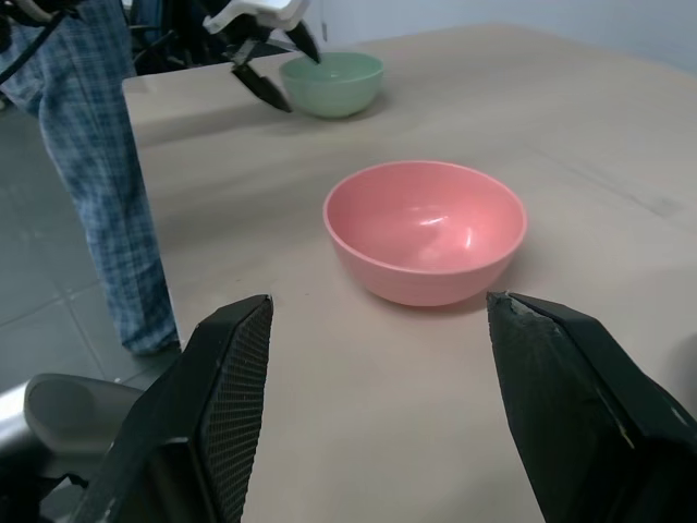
In terms of distance from the camera, does the pink bowl seen at [424, 229] exceed the surface at [508, 228]? Return a boolean.
True
Please report the distance between the lens and the surface at [424, 159]. Use centimetres.
43.2
Less than 19 cm from the camera: is that where the surface at [383, 187] is? Return a boolean.
False
Guess how far the surface at [119, 168] is from the lens. Use centimetres.
86.1
